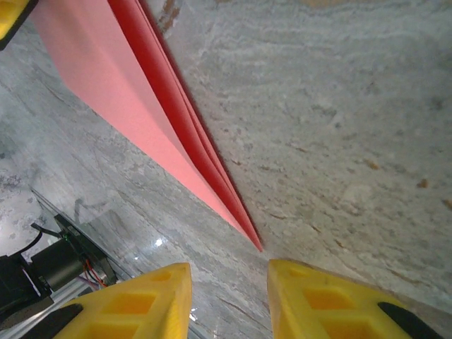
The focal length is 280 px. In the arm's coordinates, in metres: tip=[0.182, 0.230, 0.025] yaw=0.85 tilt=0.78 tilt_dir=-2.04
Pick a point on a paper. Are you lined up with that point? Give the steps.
Paper: at (102, 44)
Spot straight below the gripper: (256, 249)
Gap right in the picture: about -0.076 m
Gap up in the picture: about 0.062 m
Picture right, in the arm's axes = (cos(yaw), sin(yaw)) = (cos(0.85), sin(0.85)) = (0.660, 0.751)
Picture up, in the arm's axes = (-sin(yaw), cos(yaw)) = (-0.751, 0.660)
Move = gap right * picture right + gap up * picture up = -0.076 * (0.660, 0.751) + 0.062 * (-0.751, 0.660) = (-0.097, -0.016) m
Target = tip + move = (0.182, 0.230) + (-0.097, -0.016) = (0.085, 0.214) m
Length of the move = sqrt((-0.097)^2 + (-0.016)^2) = 0.098 m
Lined up (within 0.02 m)? 0.098 >= 0.02, so no
